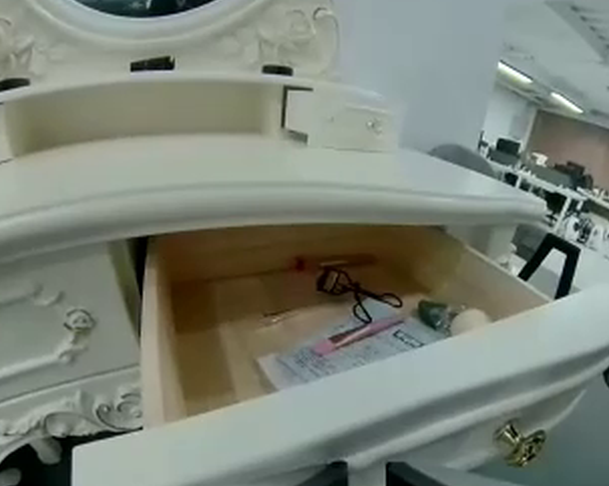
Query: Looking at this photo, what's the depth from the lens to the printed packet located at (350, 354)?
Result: 9.7 inches
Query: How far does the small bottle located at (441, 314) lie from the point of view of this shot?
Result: 11.2 inches
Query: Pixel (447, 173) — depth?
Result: 14.6 inches
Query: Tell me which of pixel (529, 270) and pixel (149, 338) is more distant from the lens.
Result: pixel (529, 270)
